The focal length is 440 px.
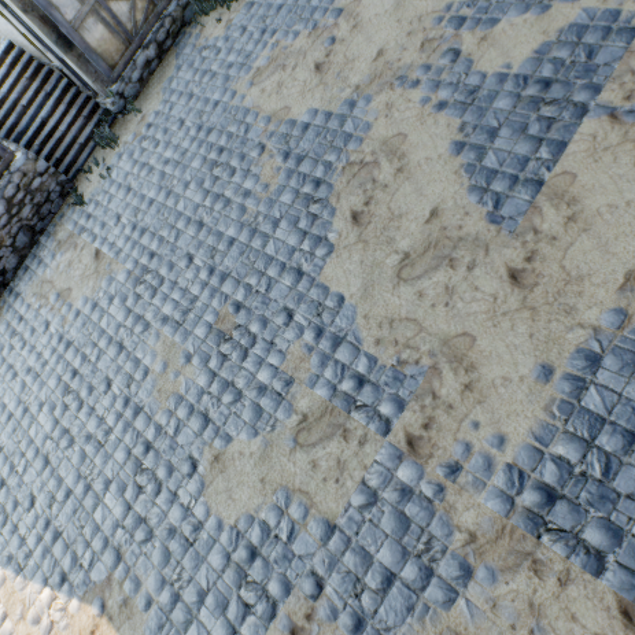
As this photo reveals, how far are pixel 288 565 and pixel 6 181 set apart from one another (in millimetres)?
7700

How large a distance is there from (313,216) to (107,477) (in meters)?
4.46

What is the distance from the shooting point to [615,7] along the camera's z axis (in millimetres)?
5347

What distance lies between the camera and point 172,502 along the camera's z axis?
516 cm

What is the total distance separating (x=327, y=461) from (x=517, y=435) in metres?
1.87

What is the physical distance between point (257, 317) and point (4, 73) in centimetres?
737

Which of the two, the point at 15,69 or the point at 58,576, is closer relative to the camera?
the point at 58,576

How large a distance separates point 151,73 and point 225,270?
5.08 metres

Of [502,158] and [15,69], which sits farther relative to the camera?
[15,69]

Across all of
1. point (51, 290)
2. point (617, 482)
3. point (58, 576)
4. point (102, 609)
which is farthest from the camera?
point (51, 290)

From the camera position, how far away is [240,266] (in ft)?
19.8

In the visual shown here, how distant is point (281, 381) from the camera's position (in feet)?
17.1

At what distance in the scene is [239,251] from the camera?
20.2 feet

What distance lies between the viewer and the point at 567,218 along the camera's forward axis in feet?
15.4

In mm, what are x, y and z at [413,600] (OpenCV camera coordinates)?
(859, 2575, 3952)

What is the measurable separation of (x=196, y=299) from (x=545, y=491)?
15.3ft

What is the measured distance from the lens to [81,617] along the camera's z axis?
16.6 ft

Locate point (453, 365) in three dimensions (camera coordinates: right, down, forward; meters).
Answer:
(1.36, 0.50, 4.57)

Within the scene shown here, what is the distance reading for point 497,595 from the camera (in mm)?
3759

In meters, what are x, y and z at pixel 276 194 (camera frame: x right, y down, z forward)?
(-0.61, -1.73, 6.27)

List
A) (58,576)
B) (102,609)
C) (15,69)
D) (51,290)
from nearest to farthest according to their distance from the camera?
(102,609) → (58,576) → (51,290) → (15,69)

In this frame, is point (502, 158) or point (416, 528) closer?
point (416, 528)

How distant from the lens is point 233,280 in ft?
19.7
